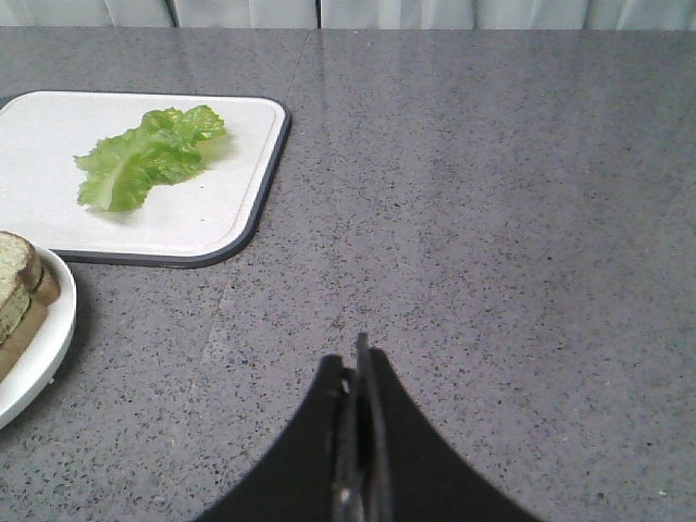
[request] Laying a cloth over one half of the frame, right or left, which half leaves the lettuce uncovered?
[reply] right
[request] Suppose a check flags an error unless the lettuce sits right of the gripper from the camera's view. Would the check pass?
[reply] no
